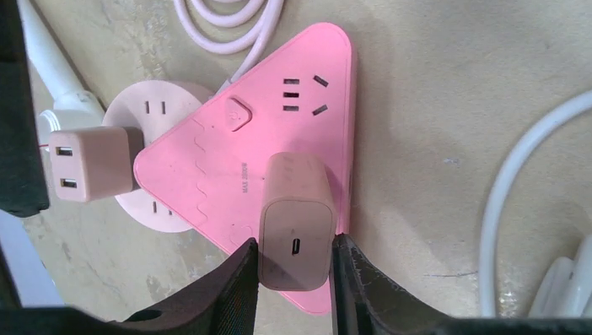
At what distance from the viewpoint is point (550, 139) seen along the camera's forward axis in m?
0.149

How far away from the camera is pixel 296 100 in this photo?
6.82 inches

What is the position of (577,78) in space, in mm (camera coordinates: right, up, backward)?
(116, 36, -141)

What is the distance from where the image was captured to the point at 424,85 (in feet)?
0.580

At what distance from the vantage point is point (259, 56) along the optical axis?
230 millimetres

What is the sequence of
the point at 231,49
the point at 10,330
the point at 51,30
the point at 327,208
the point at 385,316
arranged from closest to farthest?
1. the point at 10,330
2. the point at 385,316
3. the point at 327,208
4. the point at 231,49
5. the point at 51,30

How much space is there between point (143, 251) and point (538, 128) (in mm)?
321

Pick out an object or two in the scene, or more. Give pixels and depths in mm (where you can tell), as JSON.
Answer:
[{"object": "pink triangular power strip", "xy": [278, 139], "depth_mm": 177}, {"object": "coiled white cable", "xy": [513, 163]}, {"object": "plug", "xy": [295, 223], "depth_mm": 128}, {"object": "round pale pink socket hub", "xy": [156, 114], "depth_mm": 238}]

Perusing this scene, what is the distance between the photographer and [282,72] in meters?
0.173

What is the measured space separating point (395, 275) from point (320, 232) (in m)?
0.091

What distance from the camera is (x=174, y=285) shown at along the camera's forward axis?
317 millimetres

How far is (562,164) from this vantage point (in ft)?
0.484

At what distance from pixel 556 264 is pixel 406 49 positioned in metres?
0.120

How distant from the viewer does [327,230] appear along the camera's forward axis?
0.424 feet

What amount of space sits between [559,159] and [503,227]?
3.8 cm

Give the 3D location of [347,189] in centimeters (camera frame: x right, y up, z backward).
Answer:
(2.5, -1.1, -17.7)

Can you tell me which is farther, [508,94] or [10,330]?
[508,94]

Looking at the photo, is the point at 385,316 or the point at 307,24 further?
the point at 307,24
